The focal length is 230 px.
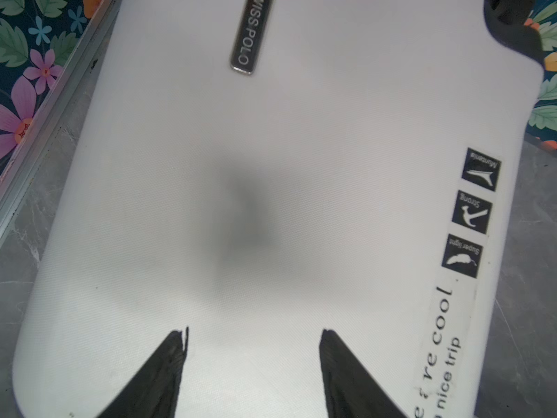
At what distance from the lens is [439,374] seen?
0.156 metres

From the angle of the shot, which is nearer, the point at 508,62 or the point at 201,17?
the point at 201,17

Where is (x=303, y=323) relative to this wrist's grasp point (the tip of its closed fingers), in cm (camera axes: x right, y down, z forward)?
(2.5, 1.6, 5.5)

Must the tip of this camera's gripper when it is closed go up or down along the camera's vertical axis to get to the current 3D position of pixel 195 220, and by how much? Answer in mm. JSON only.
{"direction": "up", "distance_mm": 45}

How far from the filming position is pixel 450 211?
0.161 metres

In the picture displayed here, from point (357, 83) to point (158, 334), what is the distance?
19.5cm

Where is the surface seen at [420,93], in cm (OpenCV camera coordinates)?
(9.0, -6.9, 16.1)

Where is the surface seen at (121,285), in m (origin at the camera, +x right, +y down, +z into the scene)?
(-0.098, 0.044, 0.135)

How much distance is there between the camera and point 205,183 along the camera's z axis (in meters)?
0.138

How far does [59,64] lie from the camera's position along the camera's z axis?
332 mm

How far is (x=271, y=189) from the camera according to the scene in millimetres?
143

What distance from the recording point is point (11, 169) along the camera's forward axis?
29.2 centimetres

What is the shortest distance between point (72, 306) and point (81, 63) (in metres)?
0.364

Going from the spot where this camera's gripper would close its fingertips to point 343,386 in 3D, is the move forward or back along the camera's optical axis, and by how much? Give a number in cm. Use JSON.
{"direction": "back", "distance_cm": 2.0}

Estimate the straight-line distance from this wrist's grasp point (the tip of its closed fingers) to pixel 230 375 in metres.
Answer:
0.070

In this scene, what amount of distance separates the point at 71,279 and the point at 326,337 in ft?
0.494

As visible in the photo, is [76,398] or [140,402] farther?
[76,398]

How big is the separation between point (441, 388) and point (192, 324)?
0.526ft

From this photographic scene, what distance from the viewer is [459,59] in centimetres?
16.6

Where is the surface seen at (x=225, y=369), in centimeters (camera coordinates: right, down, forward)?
(-3.4, 9.3, 14.2)

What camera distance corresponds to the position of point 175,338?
0.266 feet

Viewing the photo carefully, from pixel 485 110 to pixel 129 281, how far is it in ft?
0.824

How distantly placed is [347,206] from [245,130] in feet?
0.251

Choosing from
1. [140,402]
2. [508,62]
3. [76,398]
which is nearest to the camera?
[140,402]

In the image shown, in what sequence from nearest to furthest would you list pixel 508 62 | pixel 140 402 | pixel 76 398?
pixel 140 402 < pixel 76 398 < pixel 508 62

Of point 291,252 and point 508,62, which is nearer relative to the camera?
point 291,252

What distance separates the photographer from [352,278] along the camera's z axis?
0.149m
